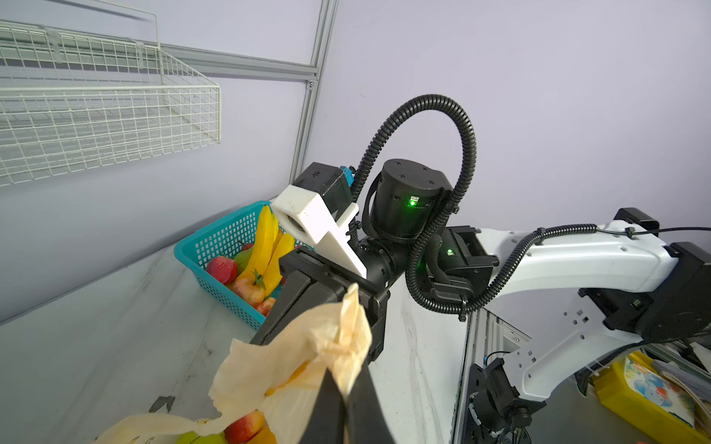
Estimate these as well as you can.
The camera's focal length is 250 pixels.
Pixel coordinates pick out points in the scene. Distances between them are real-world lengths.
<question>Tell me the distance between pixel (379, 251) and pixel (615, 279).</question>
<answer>~9.8 in.</answer>
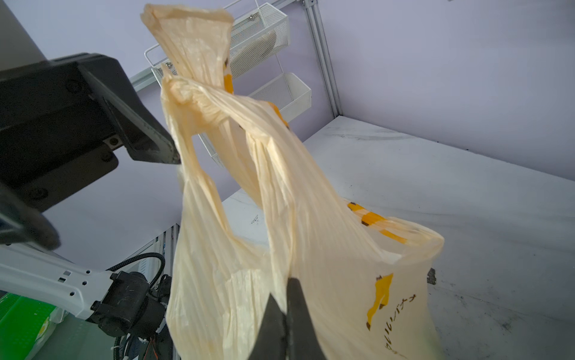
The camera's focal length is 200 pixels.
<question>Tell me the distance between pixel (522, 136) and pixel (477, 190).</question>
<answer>~4.6 in.</answer>
